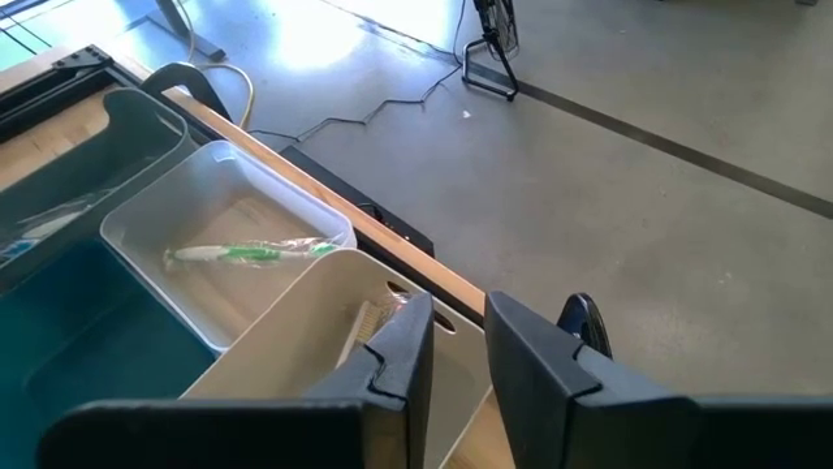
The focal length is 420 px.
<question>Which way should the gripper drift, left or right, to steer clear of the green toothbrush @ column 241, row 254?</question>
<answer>right</answer>
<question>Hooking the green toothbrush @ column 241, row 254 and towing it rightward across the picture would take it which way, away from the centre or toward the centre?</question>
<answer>toward the centre</answer>
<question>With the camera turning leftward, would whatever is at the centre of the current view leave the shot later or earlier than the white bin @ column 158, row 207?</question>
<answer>earlier</answer>
